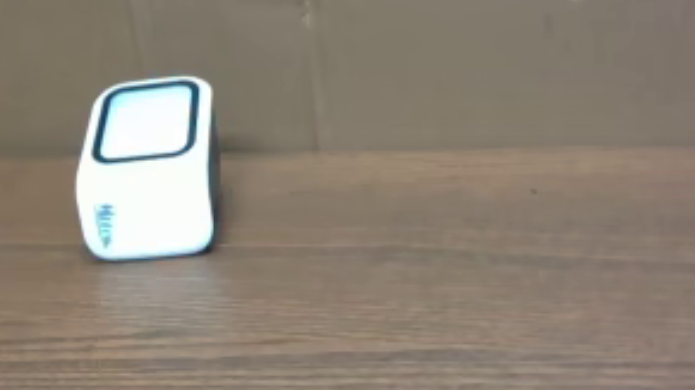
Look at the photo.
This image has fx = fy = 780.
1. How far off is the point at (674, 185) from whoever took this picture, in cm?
Approx. 55.2 cm.
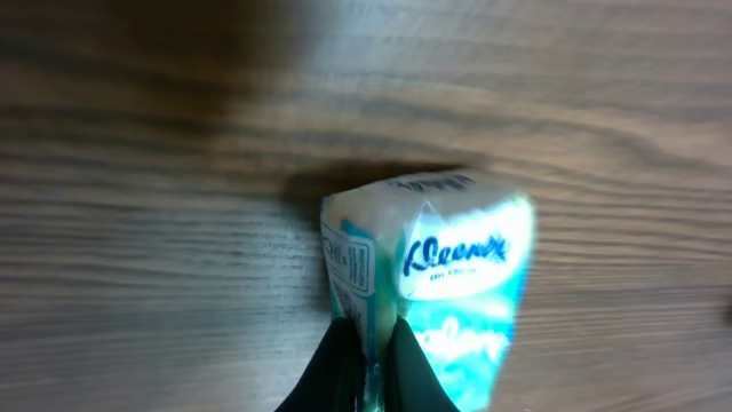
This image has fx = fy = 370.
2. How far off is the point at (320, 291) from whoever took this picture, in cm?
Approx. 12.1 cm.
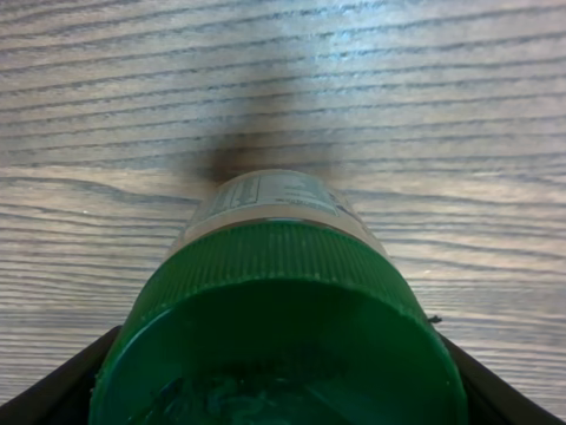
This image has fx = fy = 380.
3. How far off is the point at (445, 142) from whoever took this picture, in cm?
Approx. 16.8 cm.
